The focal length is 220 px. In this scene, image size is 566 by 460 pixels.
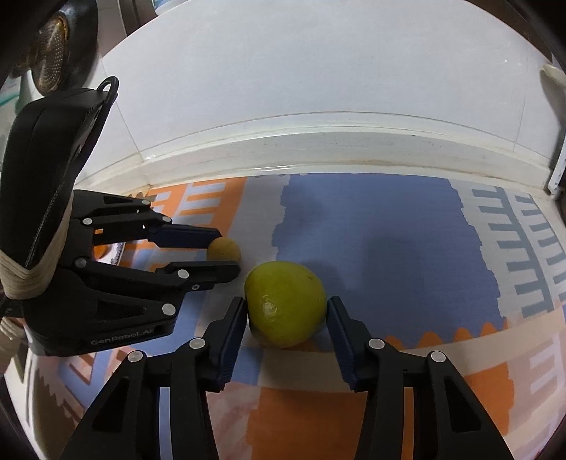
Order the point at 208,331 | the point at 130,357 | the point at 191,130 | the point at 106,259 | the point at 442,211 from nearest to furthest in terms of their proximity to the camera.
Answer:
the point at 130,357, the point at 208,331, the point at 442,211, the point at 106,259, the point at 191,130

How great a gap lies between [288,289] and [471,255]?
160 mm

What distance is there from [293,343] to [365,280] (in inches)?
2.79

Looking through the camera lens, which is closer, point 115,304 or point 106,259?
point 115,304

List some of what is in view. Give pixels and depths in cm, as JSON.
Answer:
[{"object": "small fruit", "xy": [224, 249], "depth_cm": 15.6}, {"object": "orange fruit", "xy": [100, 250], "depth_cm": 21.0}, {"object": "large yellow-green fruit", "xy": [285, 303], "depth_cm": 10.1}, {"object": "white wall ledge", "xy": [318, 142], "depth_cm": 22.6}]

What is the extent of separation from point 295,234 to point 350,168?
110 millimetres

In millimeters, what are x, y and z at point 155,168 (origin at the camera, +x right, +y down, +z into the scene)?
(-199, -114, 274)

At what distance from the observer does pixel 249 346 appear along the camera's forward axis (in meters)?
0.128

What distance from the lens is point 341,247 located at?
0.166 m

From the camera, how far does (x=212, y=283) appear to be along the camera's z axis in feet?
0.436

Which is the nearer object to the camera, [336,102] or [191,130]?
[336,102]

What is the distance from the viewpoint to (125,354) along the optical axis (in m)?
0.127

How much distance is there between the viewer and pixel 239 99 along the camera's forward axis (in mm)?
208

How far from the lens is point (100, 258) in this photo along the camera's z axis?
0.204m

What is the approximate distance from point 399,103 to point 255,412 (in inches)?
12.02

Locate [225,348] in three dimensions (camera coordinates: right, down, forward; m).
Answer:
(-0.024, 0.041, 0.077)

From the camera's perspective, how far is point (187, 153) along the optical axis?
253mm

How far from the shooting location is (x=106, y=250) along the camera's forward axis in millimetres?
209
